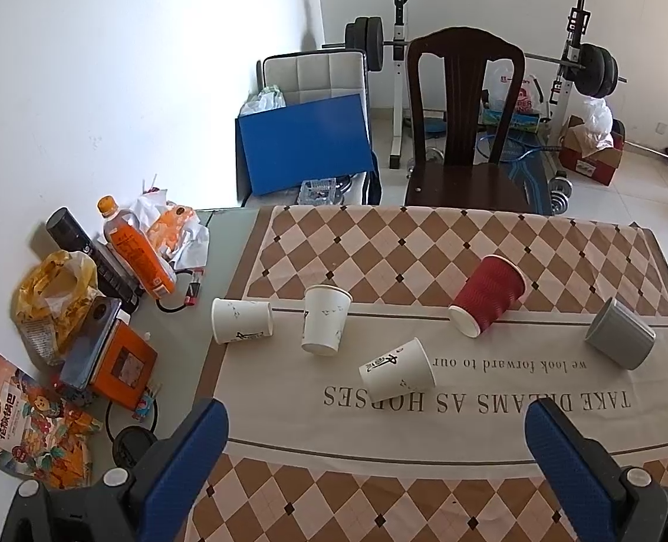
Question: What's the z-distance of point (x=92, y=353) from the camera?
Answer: 0.454 m from the camera.

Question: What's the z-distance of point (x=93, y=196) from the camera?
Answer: 0.596 m from the camera.

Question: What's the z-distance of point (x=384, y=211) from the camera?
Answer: 0.736 m from the camera.

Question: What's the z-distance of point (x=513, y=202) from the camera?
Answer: 1.217 m from the camera.

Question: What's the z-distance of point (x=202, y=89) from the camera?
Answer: 0.932 m from the camera.

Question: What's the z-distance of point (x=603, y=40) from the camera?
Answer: 1.524 m from the camera.

